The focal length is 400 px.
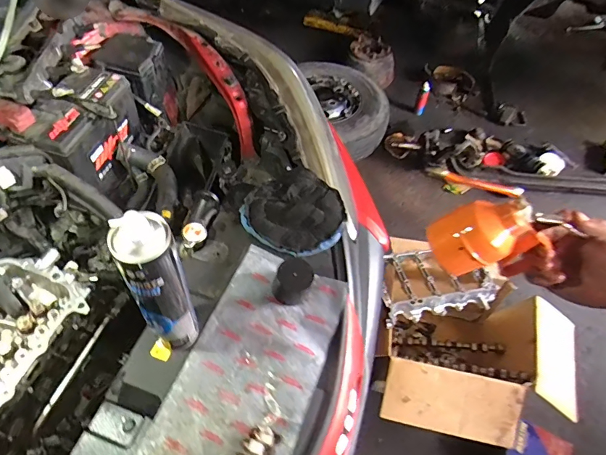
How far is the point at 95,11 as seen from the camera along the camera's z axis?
99.4 centimetres

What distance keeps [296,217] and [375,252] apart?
242mm

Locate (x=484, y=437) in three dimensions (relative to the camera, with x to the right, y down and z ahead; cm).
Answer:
(52.4, 61.5, 121.5)

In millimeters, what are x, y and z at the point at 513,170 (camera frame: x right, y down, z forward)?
(1046, -286, 2137)

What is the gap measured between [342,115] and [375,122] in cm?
18.2

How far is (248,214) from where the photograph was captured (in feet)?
2.456

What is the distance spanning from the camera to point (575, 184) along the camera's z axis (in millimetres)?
2150

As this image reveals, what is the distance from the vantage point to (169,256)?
17.26 inches

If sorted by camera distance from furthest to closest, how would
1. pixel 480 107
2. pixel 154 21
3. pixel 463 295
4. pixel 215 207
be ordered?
1. pixel 480 107
2. pixel 463 295
3. pixel 154 21
4. pixel 215 207

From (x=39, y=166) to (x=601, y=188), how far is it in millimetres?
2396

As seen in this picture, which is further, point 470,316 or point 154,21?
point 470,316

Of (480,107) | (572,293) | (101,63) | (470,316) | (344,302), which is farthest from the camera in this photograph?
(480,107)

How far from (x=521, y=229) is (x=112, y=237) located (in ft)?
1.406

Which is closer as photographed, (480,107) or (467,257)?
(467,257)

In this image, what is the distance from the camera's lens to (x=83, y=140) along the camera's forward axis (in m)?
0.765

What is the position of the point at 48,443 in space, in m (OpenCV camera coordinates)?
(-0.472, 0.397, 0.697)

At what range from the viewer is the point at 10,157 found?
2.294ft

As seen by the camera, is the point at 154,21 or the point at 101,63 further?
the point at 154,21

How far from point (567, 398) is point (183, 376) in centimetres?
119.3

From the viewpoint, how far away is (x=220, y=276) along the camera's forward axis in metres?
0.689

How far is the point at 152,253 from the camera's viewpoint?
1.350 ft

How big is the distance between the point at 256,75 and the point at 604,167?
6.597 ft

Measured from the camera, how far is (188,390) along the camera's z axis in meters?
0.550
